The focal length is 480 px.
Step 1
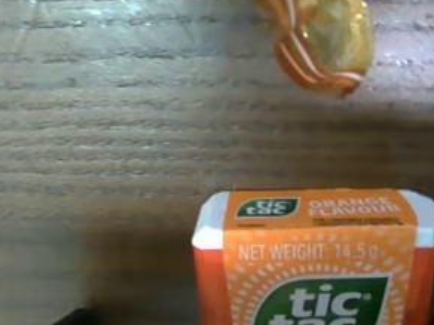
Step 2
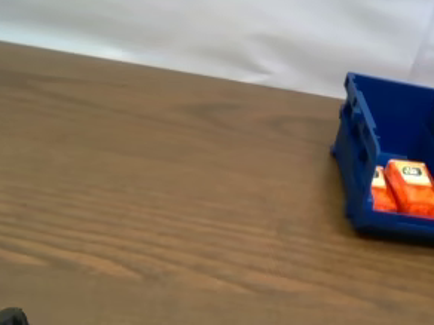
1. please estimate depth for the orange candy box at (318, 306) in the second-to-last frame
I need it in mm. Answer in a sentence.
The orange candy box at (318, 306) in the second-to-last frame sits 76 millimeters from the camera.
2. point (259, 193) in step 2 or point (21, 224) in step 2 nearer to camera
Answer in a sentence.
Measured from the camera, the closer of point (259, 193) in step 2 and point (21, 224) in step 2 is point (21, 224) in step 2.
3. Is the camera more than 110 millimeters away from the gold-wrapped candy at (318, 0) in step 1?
no
